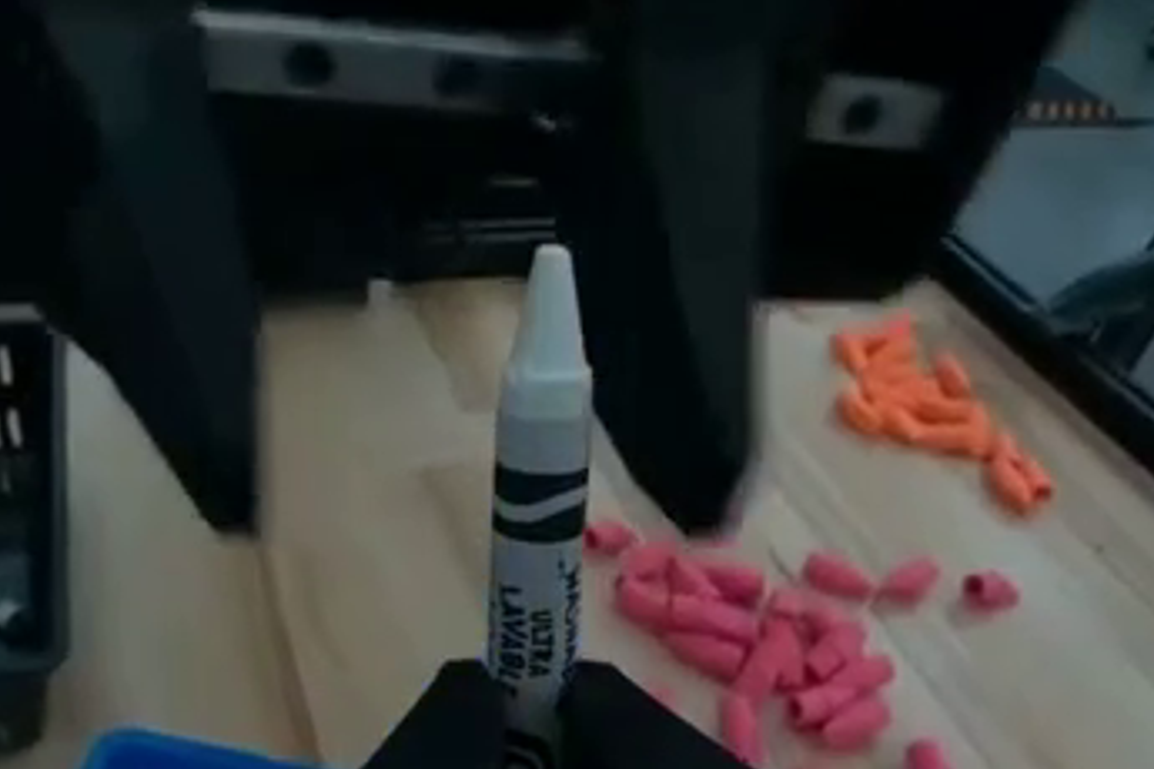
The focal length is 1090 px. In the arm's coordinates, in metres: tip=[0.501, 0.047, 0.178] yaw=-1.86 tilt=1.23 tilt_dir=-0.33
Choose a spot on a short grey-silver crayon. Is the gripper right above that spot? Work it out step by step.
Short grey-silver crayon: at (530, 526)
Where the gripper would land: (539, 699)
Offset right in the picture ≈ -0.005 m
Offset up in the picture ≈ -0.001 m
Picture right, in the arm's axes = (cos(yaw), sin(yaw)) = (cos(-1.86), sin(-1.86)) = (-0.285, -0.958)
Picture up, in the arm's axes = (-sin(yaw), cos(yaw)) = (0.958, -0.285)
Move = offset right × picture right + offset up × picture up = -0.005 × (-0.285, -0.958) + (-0.001) × (0.958, -0.285) = (0.000, 0.005) m
Target = tip + move = (0.501, 0.047) + (0.000, 0.005) = (0.501, 0.052) m
Distance to move = √(0.000² + 0.005²) = 0.005 m
Lined up (within 0.02 m)? 0.005 < 0.02, so yes
